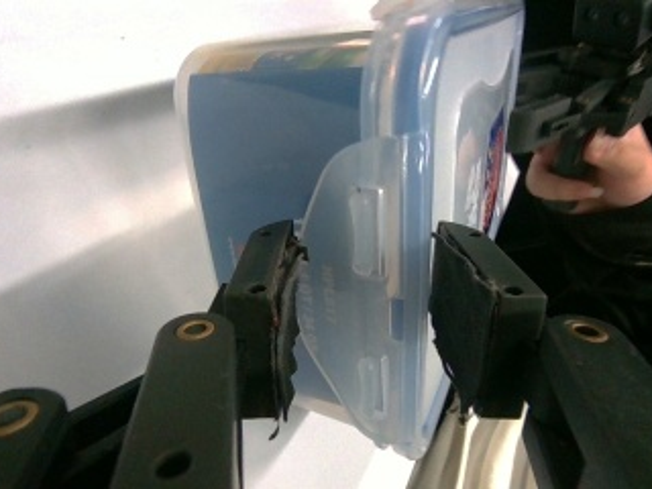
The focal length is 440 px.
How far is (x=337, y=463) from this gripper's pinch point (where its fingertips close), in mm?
173

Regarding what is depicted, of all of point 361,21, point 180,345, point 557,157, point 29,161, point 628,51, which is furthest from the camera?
point 361,21

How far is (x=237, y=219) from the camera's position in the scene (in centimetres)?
12.5

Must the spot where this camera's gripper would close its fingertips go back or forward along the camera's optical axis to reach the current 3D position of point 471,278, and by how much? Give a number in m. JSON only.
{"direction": "back", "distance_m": 0.033}

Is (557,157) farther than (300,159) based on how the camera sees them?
Yes

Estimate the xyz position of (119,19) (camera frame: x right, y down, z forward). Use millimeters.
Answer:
(-85, -92, 180)

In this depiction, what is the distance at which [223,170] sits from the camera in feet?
0.39

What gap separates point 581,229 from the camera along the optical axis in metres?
0.36

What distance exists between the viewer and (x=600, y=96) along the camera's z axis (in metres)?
0.25

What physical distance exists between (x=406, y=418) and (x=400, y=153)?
0.06 m

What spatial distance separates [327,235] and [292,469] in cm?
16.3

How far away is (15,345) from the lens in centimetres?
11.2

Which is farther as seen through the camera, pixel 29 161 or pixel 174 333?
pixel 29 161

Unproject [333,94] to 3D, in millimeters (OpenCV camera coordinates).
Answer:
(2, -31, 93)

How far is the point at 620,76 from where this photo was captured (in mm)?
260

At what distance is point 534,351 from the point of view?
7.3 cm

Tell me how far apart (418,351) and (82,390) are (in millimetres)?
90

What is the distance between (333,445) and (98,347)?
158 mm

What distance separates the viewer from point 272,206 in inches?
4.46

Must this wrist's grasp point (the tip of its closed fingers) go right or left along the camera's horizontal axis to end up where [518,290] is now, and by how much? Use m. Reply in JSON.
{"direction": "right", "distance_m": 0.023}

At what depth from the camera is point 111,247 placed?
0.14m

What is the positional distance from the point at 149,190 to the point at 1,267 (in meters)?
0.06

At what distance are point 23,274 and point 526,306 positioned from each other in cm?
12.4

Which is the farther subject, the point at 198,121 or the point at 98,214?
the point at 98,214

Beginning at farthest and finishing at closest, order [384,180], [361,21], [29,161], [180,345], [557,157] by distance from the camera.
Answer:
1. [361,21]
2. [557,157]
3. [29,161]
4. [384,180]
5. [180,345]

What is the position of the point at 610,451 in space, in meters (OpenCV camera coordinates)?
(0.030, 0.022, 0.046)

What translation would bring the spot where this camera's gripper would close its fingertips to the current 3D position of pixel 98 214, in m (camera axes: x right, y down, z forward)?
(-0.082, -0.017, 0.028)
